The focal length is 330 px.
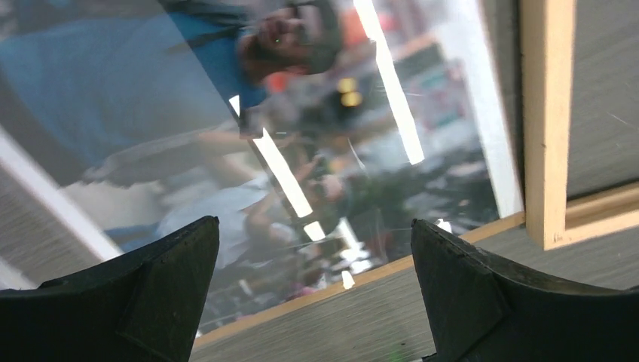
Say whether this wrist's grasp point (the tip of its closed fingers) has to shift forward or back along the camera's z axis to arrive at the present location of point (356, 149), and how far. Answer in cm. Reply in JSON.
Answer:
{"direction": "forward", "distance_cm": 6.2}

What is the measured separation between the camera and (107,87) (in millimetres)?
186

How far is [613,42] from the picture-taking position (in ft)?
0.628

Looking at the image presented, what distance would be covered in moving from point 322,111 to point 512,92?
0.118m

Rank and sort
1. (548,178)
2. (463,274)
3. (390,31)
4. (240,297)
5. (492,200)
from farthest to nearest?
(240,297) > (492,200) > (548,178) > (390,31) > (463,274)

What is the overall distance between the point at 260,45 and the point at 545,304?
0.172 metres

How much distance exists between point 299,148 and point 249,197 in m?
0.050

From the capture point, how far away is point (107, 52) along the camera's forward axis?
0.177 metres

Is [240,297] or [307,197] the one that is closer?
[307,197]

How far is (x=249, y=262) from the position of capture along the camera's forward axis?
0.252m

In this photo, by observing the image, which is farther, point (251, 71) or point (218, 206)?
point (218, 206)

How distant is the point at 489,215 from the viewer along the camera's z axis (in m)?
0.240

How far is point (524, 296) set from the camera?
0.220ft

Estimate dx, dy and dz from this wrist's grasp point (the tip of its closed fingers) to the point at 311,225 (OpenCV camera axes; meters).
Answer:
(-0.003, 0.013, 0.089)

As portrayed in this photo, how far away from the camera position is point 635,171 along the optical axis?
23.3 centimetres

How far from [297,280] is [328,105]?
5.62 inches

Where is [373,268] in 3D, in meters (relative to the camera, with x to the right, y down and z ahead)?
(0.043, 0.068, 0.261)

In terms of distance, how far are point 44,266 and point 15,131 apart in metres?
0.110

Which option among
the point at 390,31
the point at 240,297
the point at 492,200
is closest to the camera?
the point at 390,31

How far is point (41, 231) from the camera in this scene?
233 mm

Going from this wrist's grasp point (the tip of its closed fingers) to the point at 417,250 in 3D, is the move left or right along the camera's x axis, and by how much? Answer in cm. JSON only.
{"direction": "right", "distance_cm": 4.4}

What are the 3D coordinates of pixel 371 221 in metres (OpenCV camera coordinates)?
(0.038, 0.028, 0.238)

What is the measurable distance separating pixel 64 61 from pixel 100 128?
0.040 meters

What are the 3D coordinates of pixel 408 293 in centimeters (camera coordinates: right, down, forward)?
(7.7, 9.5, 27.9)

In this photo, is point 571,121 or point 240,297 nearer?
point 571,121

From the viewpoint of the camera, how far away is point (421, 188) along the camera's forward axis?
22.7 centimetres

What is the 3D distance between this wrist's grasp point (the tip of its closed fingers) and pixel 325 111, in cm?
7.9
